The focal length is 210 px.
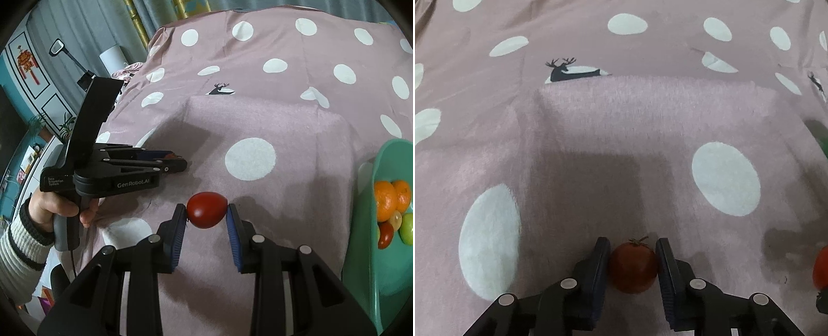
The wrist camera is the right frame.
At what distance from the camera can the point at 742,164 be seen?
0.169m

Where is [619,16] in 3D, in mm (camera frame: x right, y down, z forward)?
(-7, -276, 312)

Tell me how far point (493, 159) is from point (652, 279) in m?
0.131

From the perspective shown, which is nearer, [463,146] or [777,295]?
[777,295]

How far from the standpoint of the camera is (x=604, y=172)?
149 mm

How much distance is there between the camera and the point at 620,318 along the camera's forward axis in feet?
0.320

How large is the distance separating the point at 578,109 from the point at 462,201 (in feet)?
0.376

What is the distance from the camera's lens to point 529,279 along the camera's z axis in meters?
0.082

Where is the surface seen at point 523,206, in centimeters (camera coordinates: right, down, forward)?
(-5.2, 1.9, 10.1)

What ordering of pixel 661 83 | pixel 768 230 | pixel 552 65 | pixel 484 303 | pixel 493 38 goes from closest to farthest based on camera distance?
pixel 484 303 < pixel 768 230 < pixel 661 83 < pixel 552 65 < pixel 493 38

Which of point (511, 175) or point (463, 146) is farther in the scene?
point (463, 146)

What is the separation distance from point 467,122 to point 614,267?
194mm

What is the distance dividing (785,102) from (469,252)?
345 mm

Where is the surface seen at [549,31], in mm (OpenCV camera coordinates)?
(-126, -238, 296)

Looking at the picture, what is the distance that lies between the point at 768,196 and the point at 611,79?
170 millimetres

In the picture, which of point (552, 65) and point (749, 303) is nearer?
point (749, 303)

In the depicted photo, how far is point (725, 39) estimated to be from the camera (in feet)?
1.126

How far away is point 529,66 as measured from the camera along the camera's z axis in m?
0.230

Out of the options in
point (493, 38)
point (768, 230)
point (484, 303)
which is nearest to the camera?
point (484, 303)

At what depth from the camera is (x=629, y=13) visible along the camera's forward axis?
0.316 meters

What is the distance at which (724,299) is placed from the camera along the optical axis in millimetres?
60

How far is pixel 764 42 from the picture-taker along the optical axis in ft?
1.161

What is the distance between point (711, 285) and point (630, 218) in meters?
0.072
